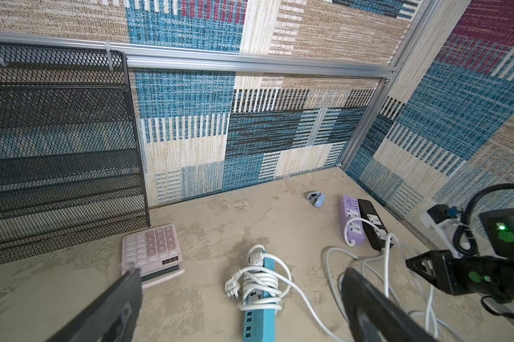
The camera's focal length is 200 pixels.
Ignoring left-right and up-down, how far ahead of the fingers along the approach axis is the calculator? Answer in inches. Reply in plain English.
10.2 inches forward.
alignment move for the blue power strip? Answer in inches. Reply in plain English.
Needs 1.0 inches to the right and 12.8 inches down to point at the blue power strip.
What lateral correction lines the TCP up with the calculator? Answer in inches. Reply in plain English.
I'd say 7.9 inches to the left.
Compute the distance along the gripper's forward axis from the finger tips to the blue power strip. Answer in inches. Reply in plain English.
Roughly 5.2 inches ahead of the tips.
